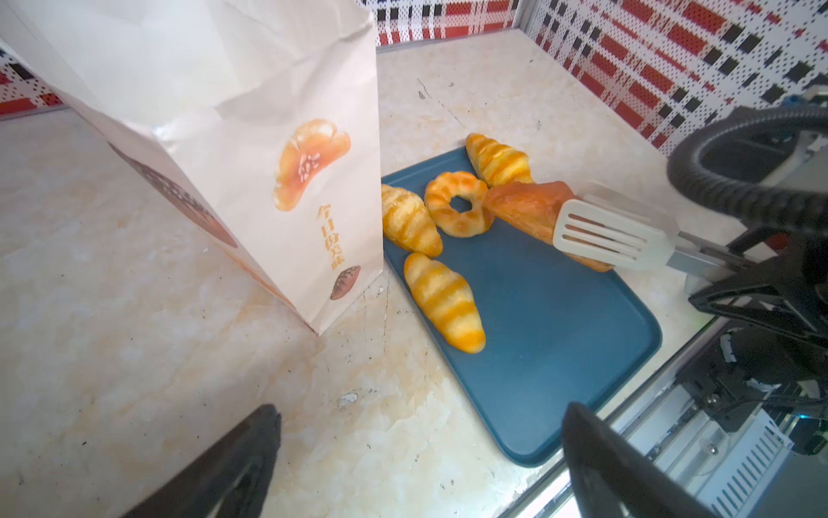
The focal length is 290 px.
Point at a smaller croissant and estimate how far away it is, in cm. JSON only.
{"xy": [501, 164], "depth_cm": 42.4}
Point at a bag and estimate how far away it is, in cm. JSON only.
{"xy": [254, 63], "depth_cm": 27.1}
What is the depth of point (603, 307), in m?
0.387
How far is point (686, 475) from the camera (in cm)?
30.6
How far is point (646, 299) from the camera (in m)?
0.407
